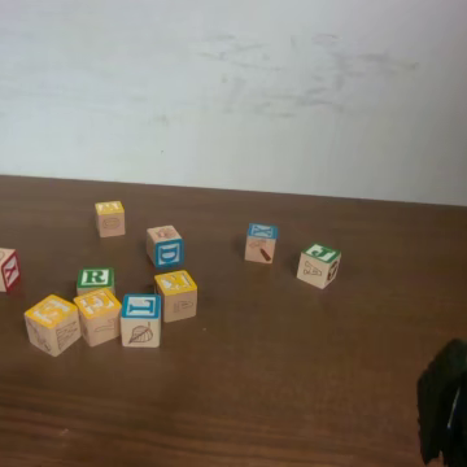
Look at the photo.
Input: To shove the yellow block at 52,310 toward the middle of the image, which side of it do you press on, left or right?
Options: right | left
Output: left
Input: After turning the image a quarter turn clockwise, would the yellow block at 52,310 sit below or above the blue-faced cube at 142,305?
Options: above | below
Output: above
